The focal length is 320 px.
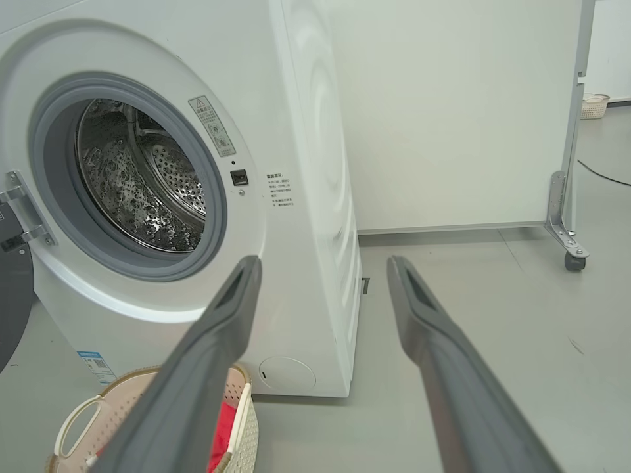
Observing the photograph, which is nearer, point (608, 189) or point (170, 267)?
point (170, 267)

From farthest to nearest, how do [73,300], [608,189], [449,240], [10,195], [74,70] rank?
1. [608,189]
2. [449,240]
3. [73,300]
4. [10,195]
5. [74,70]

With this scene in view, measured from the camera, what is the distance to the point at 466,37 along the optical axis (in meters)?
0.77

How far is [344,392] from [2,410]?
2.709 ft

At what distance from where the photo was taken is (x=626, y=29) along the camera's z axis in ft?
6.91

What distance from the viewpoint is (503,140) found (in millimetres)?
873

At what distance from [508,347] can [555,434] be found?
0.628ft

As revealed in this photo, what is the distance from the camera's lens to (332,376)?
0.57 meters

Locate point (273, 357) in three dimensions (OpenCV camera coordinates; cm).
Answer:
(-7.3, 21.4, 57.1)

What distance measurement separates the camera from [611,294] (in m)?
0.75

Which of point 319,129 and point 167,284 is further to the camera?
point 167,284

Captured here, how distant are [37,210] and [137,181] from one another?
21.2 cm

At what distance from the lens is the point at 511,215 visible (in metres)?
0.98

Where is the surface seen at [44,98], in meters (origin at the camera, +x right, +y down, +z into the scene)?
(-0.377, -0.192, 0.428)

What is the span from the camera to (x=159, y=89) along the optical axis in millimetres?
398

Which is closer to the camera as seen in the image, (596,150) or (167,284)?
(167,284)

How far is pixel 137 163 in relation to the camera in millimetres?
713

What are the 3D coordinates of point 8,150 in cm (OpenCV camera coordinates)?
(-48.2, -13.5, 47.9)

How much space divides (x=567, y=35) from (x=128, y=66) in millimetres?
920

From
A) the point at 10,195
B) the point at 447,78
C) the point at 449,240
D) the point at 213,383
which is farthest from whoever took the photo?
the point at 449,240

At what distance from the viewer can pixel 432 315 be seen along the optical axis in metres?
0.08

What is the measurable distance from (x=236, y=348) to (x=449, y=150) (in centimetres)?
96.5

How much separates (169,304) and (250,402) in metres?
0.23
